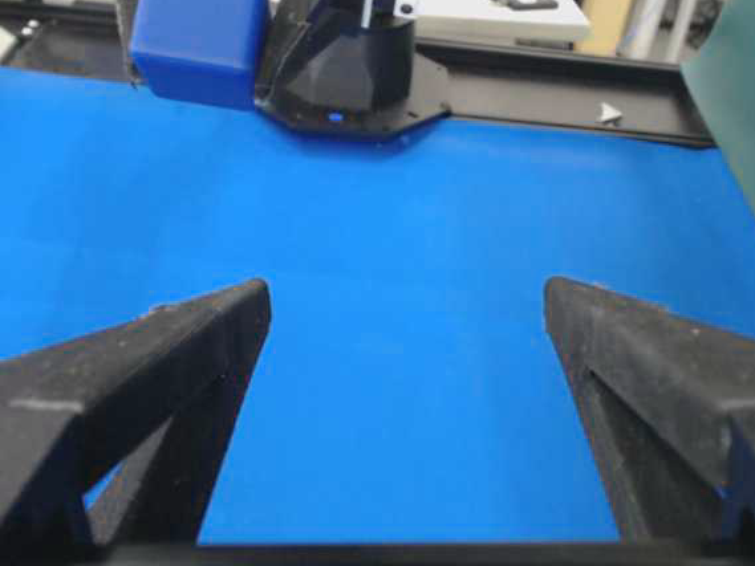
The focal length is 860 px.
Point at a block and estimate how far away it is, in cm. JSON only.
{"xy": [201, 13], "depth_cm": 28.0}
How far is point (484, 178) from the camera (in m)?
0.719
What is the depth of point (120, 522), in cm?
11.6
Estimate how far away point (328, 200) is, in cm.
66.3
